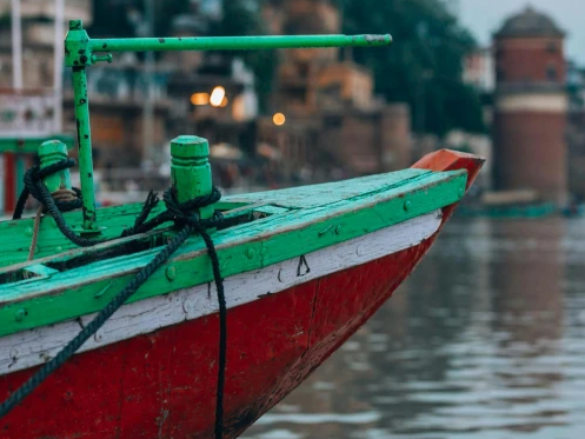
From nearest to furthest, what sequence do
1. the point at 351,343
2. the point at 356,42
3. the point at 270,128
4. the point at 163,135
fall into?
the point at 356,42, the point at 351,343, the point at 163,135, the point at 270,128

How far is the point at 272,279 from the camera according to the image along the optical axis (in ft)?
19.1

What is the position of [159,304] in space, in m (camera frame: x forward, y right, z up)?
(5.46, -0.54, -0.34)

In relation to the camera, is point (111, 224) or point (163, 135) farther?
point (163, 135)

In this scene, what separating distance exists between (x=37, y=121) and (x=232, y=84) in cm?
3933

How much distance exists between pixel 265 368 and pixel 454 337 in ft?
41.7

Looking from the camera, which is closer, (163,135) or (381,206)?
(381,206)

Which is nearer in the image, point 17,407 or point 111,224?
point 17,407

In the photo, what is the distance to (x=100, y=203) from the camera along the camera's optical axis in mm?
26369

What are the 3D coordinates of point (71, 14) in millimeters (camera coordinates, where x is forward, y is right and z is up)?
(50064, -8193, 7585)

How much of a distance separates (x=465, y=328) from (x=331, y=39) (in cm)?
1375

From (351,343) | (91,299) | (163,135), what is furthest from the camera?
(163,135)

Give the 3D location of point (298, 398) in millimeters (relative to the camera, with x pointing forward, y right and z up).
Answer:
(13014, 56, -1712)

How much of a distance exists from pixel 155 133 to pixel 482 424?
41.3 m

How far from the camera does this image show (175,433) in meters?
5.92

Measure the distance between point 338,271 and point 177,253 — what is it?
933 mm

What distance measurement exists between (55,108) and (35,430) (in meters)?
15.4

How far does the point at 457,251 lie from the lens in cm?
4333

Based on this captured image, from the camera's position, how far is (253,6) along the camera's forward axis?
6309 centimetres

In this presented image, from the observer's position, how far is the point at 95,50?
5955 millimetres

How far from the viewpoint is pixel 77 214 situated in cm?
699

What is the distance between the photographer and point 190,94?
55319 mm

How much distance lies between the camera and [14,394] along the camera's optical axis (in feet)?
16.1
